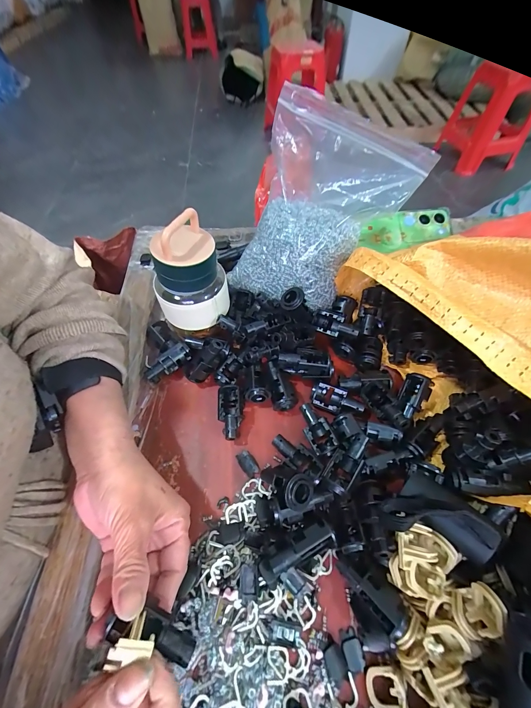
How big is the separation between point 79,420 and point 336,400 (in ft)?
0.755

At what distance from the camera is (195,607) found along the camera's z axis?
213 millimetres

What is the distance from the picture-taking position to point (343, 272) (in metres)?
0.321

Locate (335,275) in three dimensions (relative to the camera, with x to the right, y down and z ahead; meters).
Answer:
(0.077, -0.087, 0.314)

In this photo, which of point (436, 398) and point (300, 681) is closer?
point (300, 681)

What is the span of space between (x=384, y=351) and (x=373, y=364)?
4.2 cm

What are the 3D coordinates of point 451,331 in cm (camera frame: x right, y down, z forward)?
(14.8, -1.8, 22.6)

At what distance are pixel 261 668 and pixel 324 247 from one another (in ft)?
1.143

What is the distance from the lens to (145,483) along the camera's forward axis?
0.684 ft

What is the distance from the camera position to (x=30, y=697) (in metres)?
0.185

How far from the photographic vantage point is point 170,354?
309 mm

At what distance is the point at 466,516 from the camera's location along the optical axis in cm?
18.1

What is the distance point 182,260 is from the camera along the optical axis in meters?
0.258

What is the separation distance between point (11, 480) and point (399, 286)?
1.009 ft

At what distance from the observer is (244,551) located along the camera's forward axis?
231 millimetres

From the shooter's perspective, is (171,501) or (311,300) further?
(311,300)

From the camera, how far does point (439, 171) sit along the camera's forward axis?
1.679 metres

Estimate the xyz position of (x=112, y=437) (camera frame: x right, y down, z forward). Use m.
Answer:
(-0.116, 0.063, 0.216)

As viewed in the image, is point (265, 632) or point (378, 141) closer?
point (265, 632)

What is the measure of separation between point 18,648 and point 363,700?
24.0 centimetres

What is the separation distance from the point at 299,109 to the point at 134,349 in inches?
11.57
